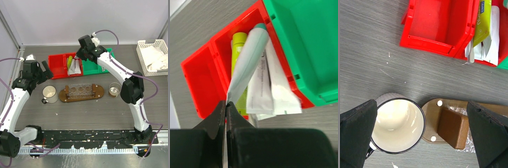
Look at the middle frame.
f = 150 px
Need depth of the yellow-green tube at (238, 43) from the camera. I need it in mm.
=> 275 millimeters.
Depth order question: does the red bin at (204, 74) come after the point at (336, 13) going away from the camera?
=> Yep.
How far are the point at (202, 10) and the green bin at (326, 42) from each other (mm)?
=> 308 millimeters.
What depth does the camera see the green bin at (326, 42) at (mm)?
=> 259 millimeters.
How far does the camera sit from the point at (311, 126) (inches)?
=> 11.8 inches.
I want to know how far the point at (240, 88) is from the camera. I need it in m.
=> 0.150 meters.
